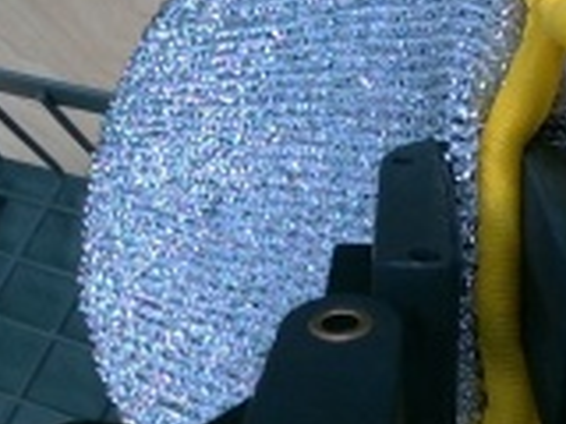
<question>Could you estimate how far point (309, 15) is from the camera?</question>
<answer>4.8in.</answer>
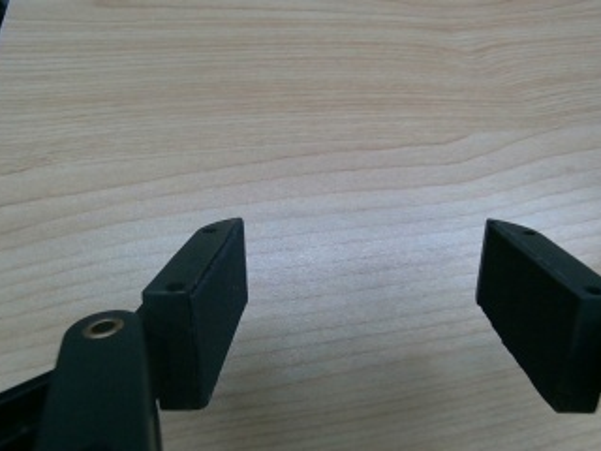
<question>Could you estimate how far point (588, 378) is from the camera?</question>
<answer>2.7in.</answer>
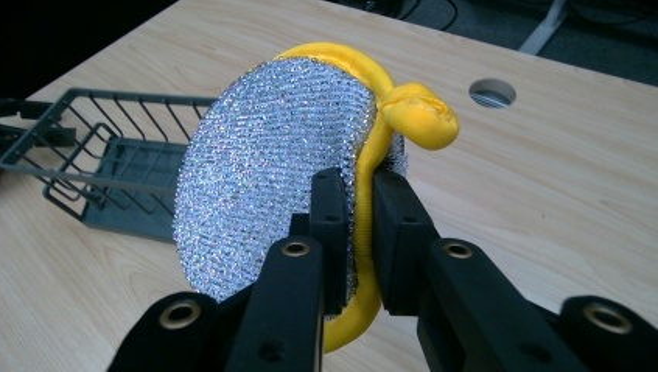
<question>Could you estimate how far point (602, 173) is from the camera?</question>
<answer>12.2in.</answer>
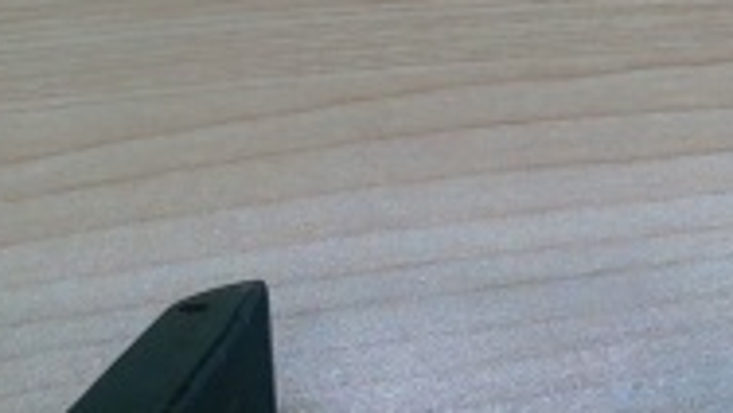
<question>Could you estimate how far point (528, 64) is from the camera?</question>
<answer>5.6in.</answer>
